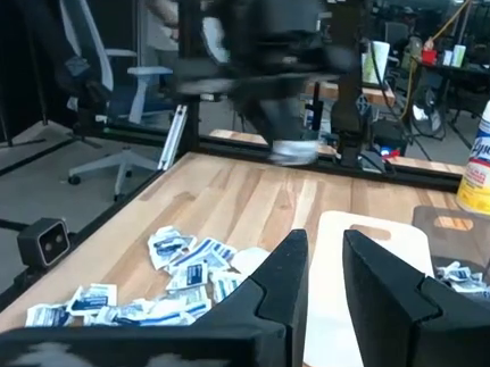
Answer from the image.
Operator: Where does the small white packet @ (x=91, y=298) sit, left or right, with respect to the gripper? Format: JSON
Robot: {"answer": "left"}
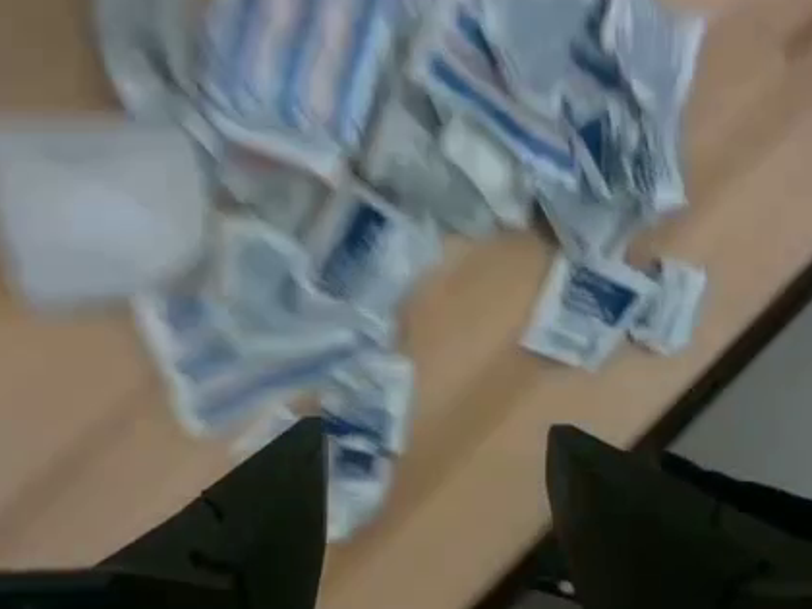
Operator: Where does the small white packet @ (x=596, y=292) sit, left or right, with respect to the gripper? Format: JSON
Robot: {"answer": "right"}
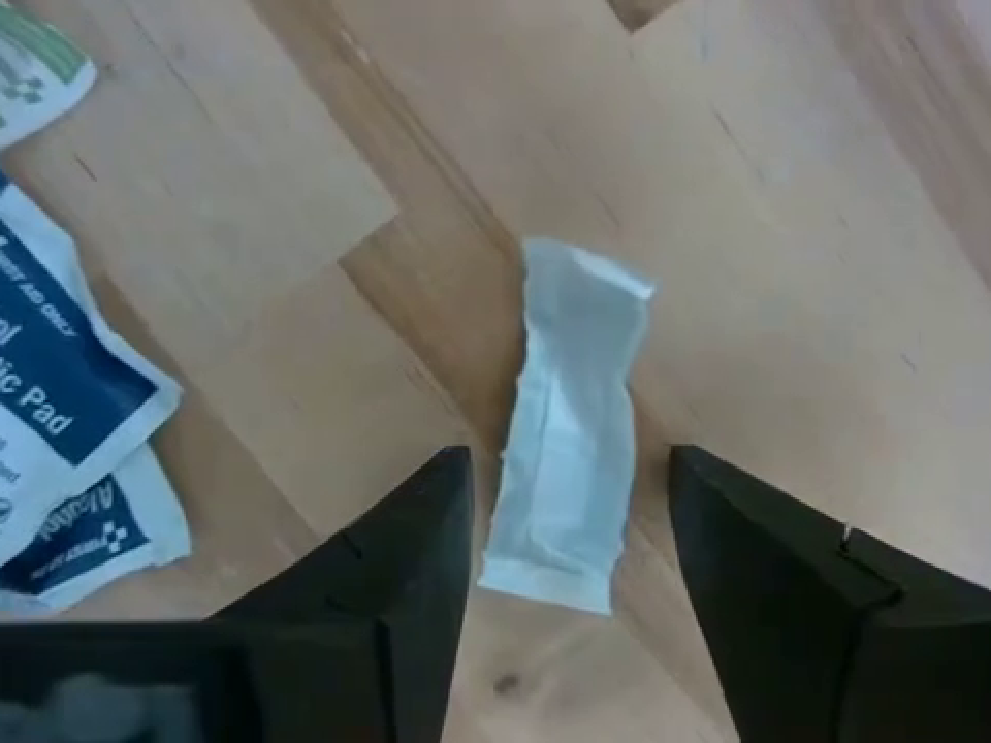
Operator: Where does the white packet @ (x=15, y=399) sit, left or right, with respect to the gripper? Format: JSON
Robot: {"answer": "left"}
